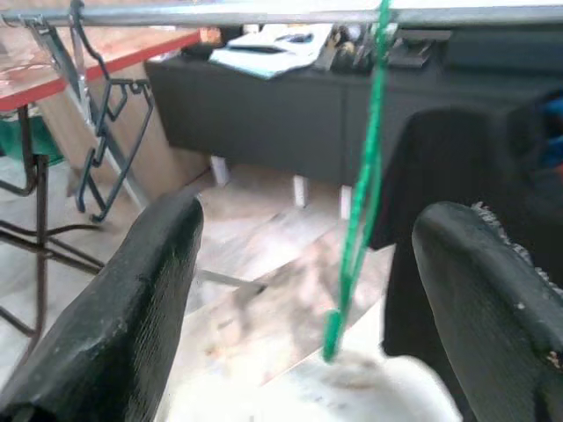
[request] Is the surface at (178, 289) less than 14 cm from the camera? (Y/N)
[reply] Y
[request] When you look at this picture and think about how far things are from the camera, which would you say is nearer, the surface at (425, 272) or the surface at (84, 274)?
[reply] The surface at (425, 272)
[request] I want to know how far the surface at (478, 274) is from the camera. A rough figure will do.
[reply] About 7 cm
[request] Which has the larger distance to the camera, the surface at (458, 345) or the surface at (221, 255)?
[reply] The surface at (221, 255)
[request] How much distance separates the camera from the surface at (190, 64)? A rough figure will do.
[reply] About 102 cm
